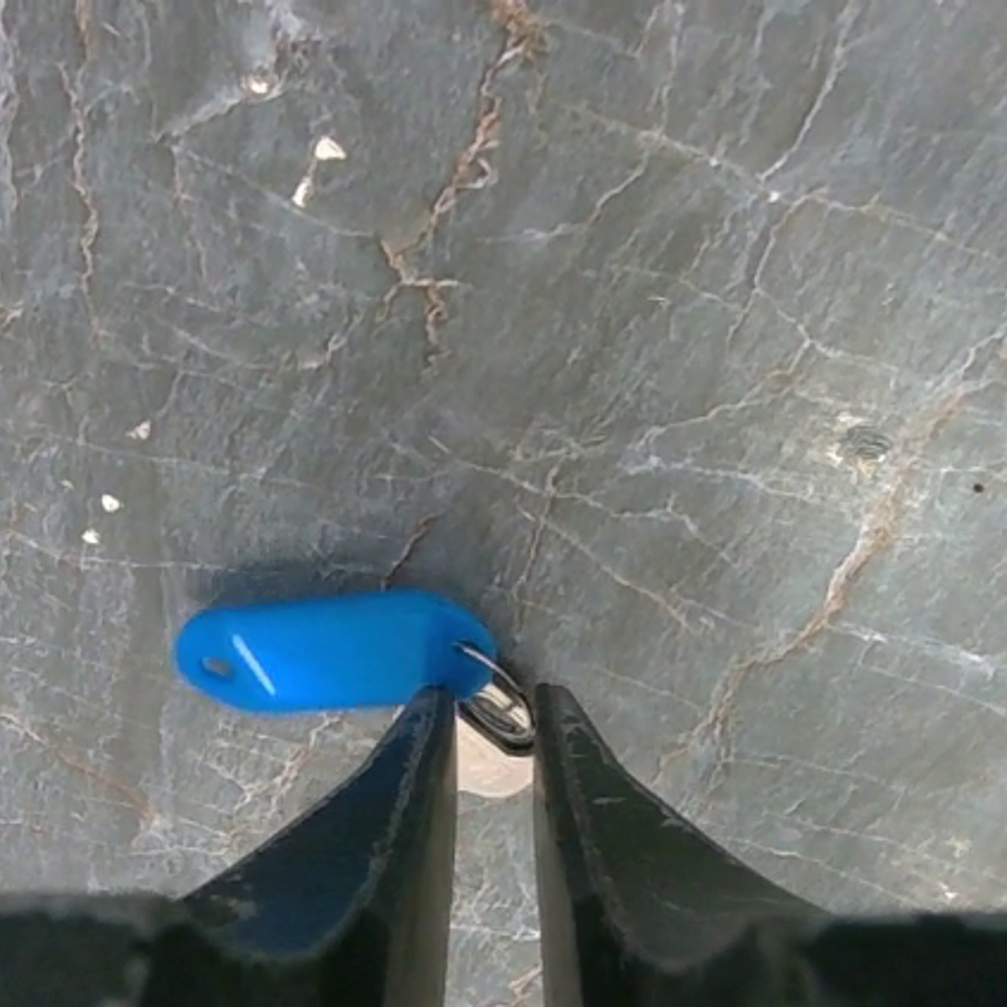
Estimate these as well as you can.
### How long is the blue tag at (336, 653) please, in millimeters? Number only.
46

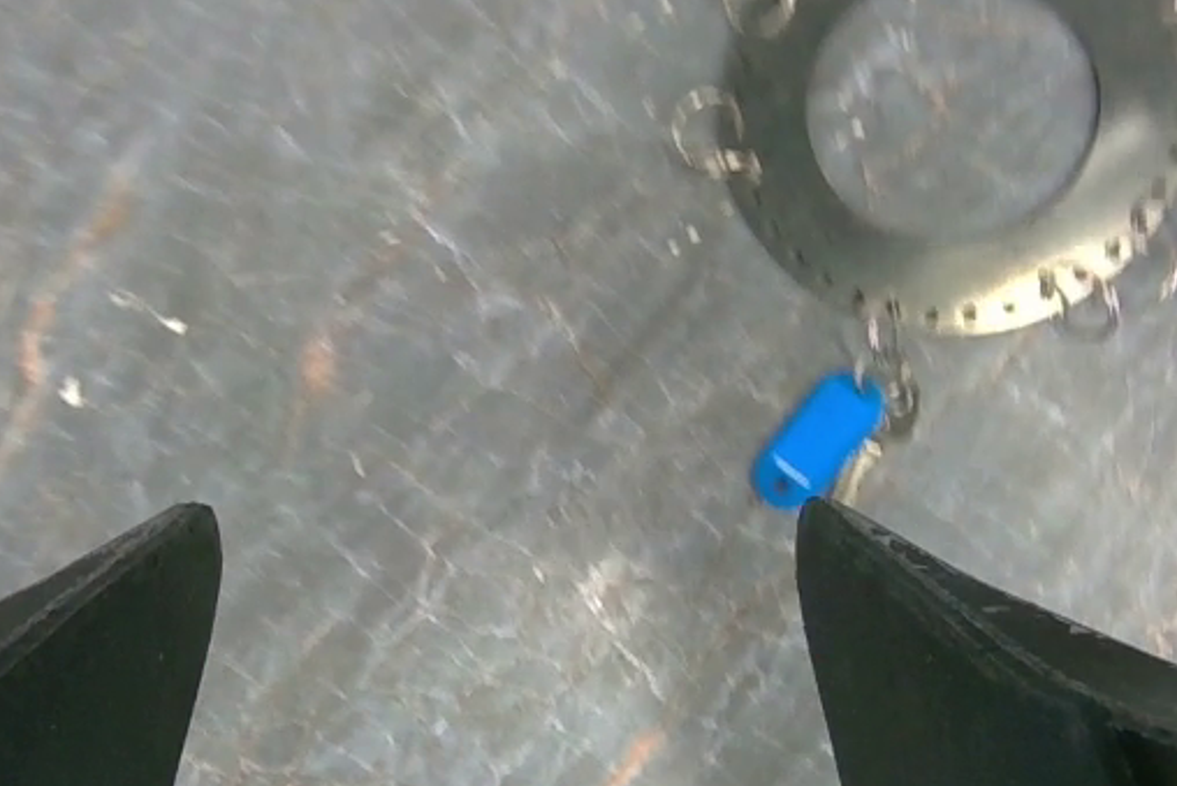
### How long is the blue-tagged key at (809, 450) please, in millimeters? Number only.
49

